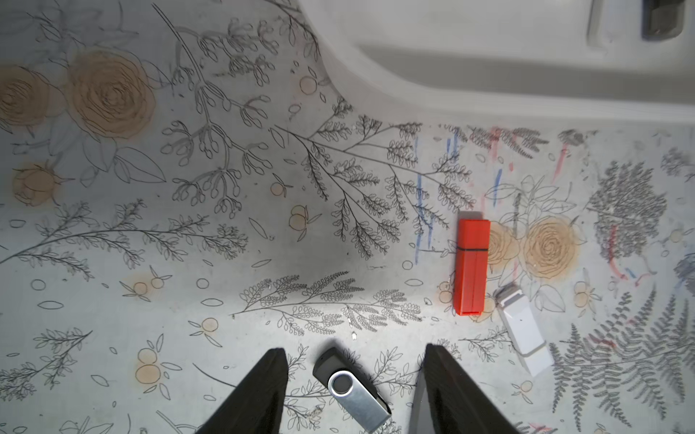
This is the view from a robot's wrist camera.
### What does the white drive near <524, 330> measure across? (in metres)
0.019

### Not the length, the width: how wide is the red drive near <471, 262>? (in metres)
0.019

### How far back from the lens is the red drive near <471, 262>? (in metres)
0.145

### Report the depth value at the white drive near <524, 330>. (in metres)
0.155

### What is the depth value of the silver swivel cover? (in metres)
0.141

